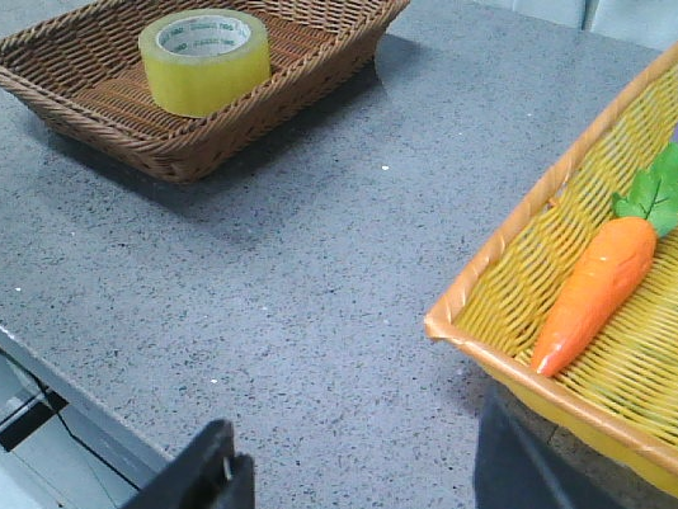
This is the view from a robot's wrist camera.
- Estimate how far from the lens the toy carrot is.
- Somewhere near 378 mm.
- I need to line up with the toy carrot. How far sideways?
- 156 mm to the right, roughly.
